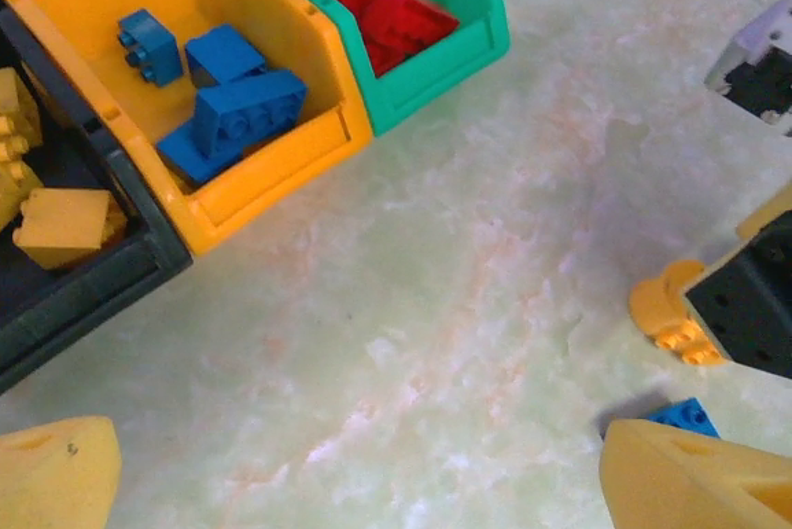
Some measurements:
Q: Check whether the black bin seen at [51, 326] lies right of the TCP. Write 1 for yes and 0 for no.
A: 0
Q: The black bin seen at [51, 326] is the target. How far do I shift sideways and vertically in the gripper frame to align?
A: Left: 138 millimetres and down: 76 millimetres.
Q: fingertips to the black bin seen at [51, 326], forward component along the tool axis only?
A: Approximately 119 millimetres.
